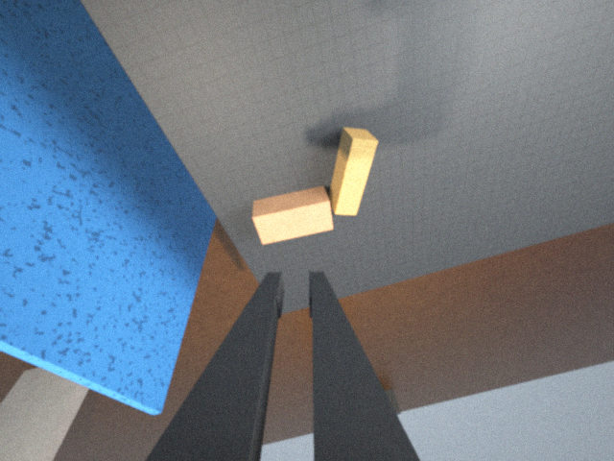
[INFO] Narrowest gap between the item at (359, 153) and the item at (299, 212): 6 mm
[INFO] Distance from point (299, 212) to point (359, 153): 121 mm
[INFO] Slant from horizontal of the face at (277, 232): 0°
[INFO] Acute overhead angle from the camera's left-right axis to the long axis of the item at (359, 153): 83°
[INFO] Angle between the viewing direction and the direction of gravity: 39°
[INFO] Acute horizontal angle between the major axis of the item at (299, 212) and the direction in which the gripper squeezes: 8°
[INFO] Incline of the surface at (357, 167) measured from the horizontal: 0°
